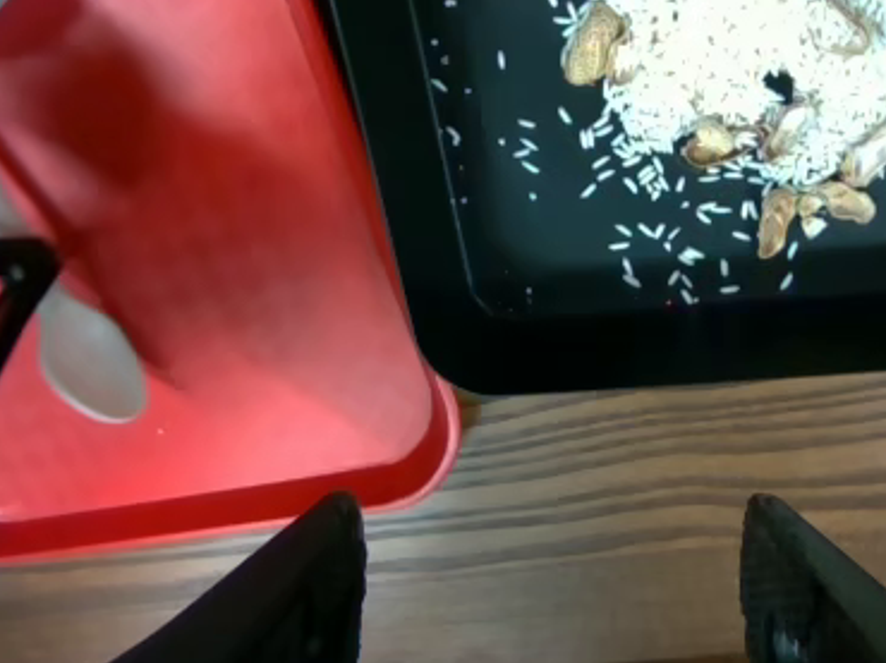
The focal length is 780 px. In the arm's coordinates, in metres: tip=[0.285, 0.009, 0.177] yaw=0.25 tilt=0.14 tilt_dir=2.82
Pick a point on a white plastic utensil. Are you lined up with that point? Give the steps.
White plastic utensil: at (92, 369)
Going straight down, the gripper lands at: (617, 165)
Offset right in the picture: about -0.215 m
Offset up in the picture: about -0.096 m
Picture right, in the arm's axes = (cos(yaw), sin(yaw)) = (cos(0.25), sin(0.25)) = (0.969, 0.247)
Picture up, in the arm's axes = (-sin(yaw), cos(yaw)) = (-0.247, 0.969)
Move = offset right * picture right + offset up * picture up = -0.215 * (0.969, 0.247) + (-0.096) * (-0.247, 0.969) = (-0.185, -0.146) m
Goal = tip + move = (0.285, 0.009) + (-0.185, -0.146) = (0.100, -0.137) m
Distance to move = sqrt((-0.185)^2 + (-0.146)^2) = 0.236 m
Lined up (within 0.02 m)? 0.236 >= 0.02, so no
